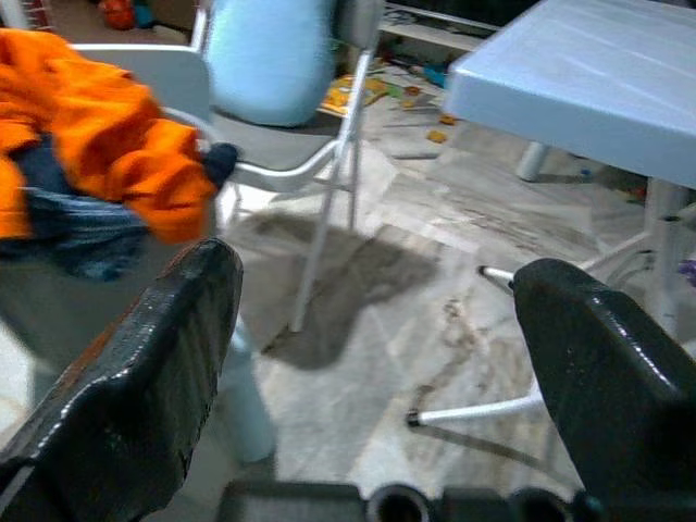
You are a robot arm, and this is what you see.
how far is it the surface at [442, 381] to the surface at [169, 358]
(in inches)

Somewhere around 40.1 inches.

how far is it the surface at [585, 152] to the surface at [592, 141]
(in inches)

Somewhere around 0.5 inches.

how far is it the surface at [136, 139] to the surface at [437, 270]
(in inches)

Somewhere around 40.0 inches.

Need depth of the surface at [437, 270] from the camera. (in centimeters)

I'd say 129.4 centimeters.

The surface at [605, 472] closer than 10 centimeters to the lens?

Yes

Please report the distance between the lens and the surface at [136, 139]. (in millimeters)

Roughly 395 millimeters from the viewpoint.

